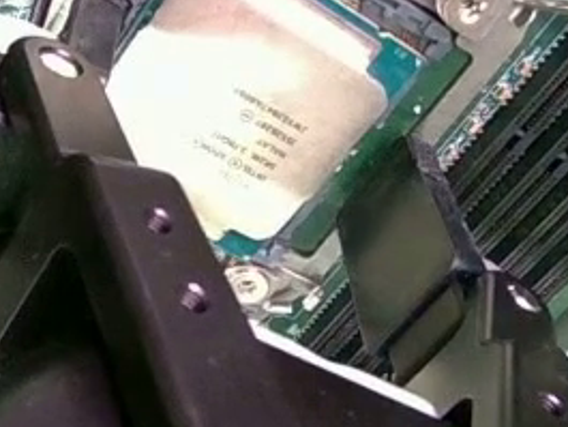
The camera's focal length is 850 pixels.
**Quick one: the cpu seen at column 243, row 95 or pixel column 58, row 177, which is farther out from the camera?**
the cpu seen at column 243, row 95

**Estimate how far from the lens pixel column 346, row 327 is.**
18.6 centimetres

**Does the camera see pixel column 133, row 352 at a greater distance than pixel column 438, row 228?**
nope

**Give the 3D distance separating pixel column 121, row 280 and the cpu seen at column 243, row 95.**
7.3 centimetres

